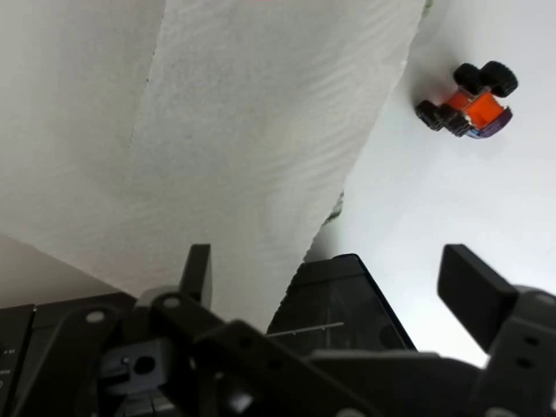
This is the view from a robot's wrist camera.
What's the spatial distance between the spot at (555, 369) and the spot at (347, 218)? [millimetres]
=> 309mm
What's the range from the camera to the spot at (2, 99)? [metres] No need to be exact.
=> 0.29m
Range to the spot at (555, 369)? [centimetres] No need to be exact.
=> 9cm
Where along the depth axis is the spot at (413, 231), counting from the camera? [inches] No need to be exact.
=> 17in
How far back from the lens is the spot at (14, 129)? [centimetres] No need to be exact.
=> 30cm
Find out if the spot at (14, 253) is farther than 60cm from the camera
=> nope
